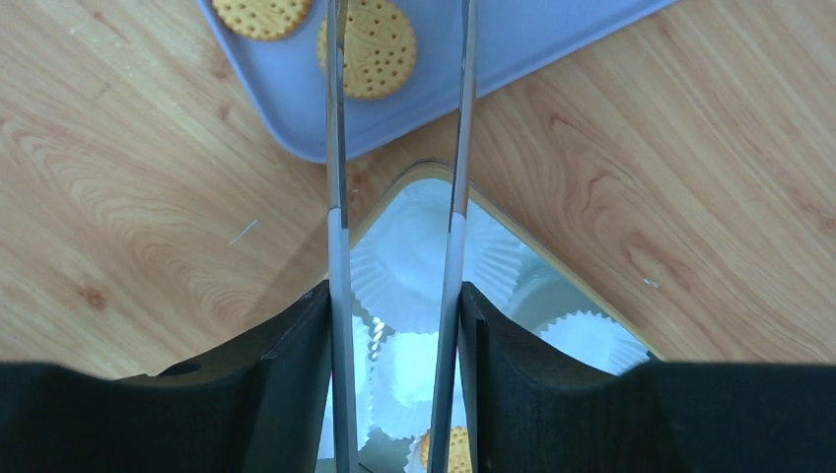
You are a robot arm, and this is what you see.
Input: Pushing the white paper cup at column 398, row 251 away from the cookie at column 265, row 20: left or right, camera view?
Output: right
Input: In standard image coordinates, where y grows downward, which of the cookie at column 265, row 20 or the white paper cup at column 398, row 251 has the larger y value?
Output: the white paper cup
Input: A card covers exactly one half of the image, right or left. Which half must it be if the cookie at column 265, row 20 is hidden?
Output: left
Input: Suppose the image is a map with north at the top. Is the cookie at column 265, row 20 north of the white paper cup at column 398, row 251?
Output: yes
